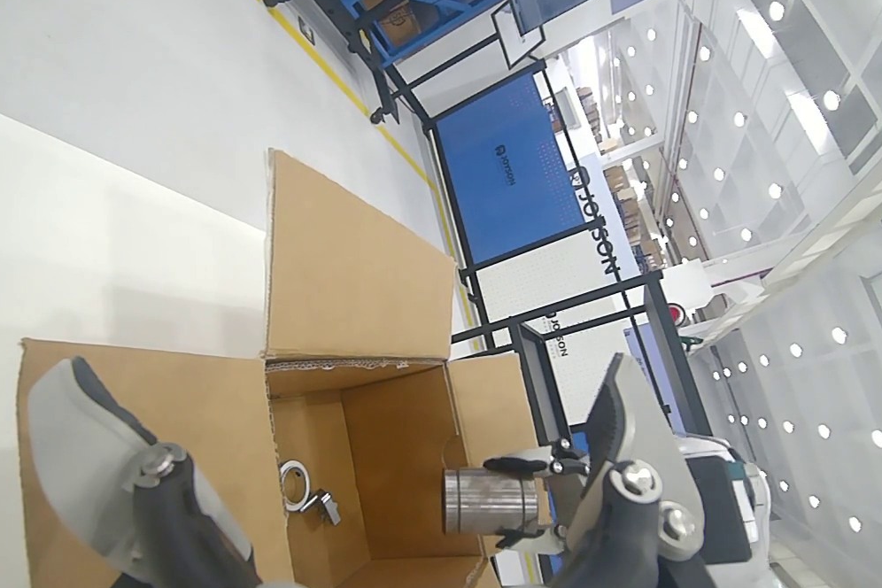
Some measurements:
Does the width of the metal cylinder exceed 10 centimetres?

No.

Can you tell how far the metal cylinder is from the camera in centimetres? Digits only.

31.3

Estimate, in the real 3D scene, the distance from the box at x=401, y=414 to the metal cylinder at x=480, y=502. (Unit: centimetres) Digits only.

22.5

What is the longest measurement of the metal cylinder in centimetres? Digits only.

7.1

